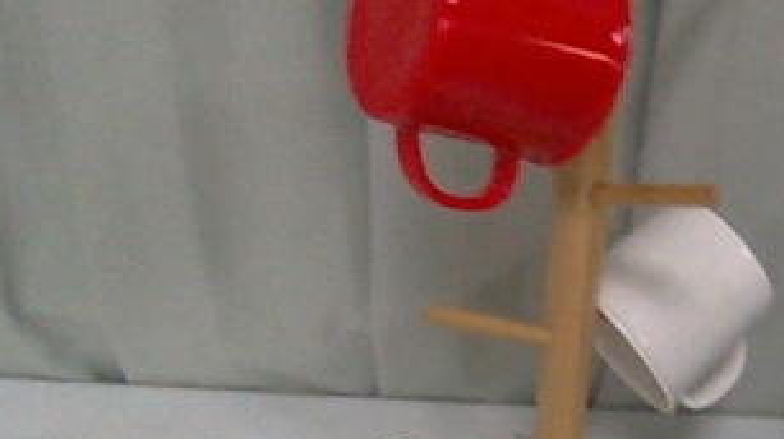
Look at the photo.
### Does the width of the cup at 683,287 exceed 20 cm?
Nope.

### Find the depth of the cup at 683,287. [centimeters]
42.7 cm.

